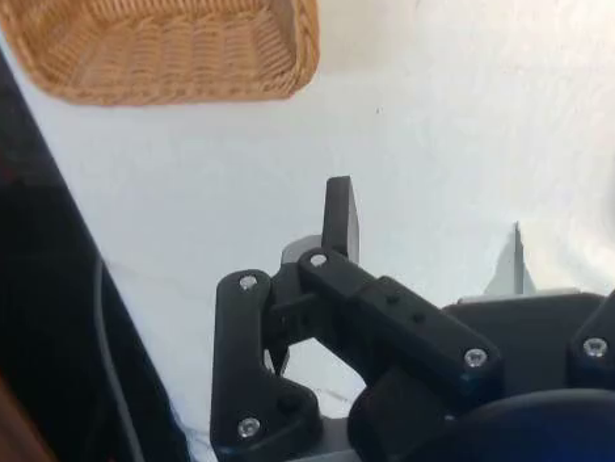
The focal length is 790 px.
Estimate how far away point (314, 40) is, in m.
0.505
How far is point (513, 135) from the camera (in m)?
0.634
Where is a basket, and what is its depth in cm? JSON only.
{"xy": [172, 29], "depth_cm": 55.5}
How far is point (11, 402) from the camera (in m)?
0.991
